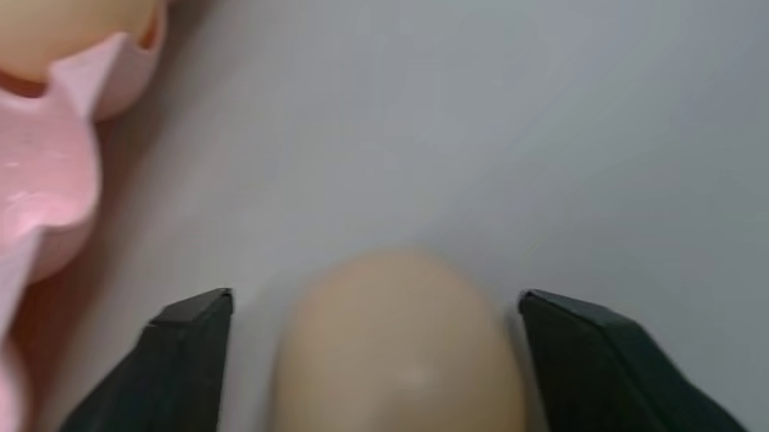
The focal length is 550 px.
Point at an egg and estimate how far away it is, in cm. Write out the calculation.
Location: (398, 385)
Edge pixels: (274, 419), (522, 406)
Apparent size = √((522 - 274)² + (419 - 406)²) = 248 px
True size ≈ 3.9 cm
Distance from the camera = focal length × true size / apparent size = 550 × 3.9 / 248 = 8.6 cm
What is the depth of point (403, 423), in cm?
7.7
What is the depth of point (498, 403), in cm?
8.1
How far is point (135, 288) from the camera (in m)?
0.12
